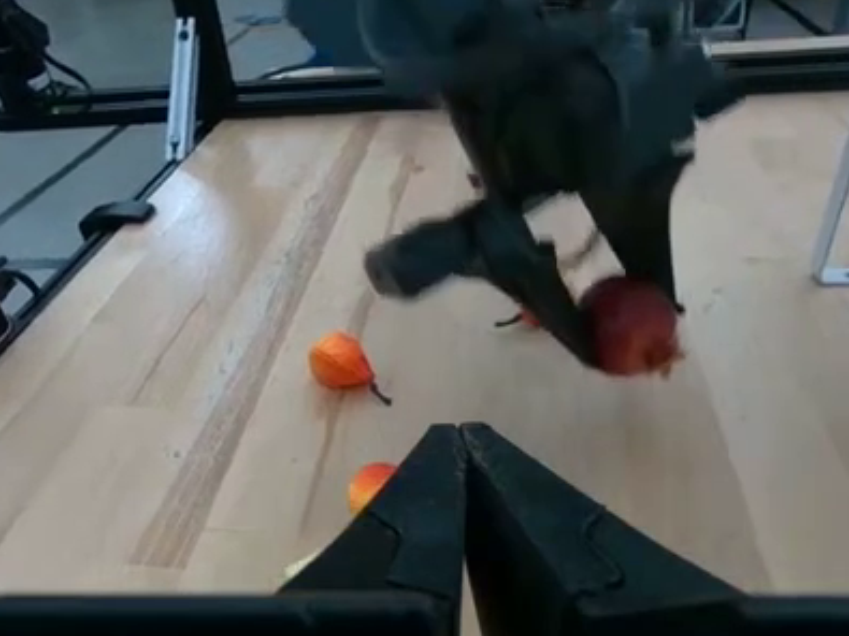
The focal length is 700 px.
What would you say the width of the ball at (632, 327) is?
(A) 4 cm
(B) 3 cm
A

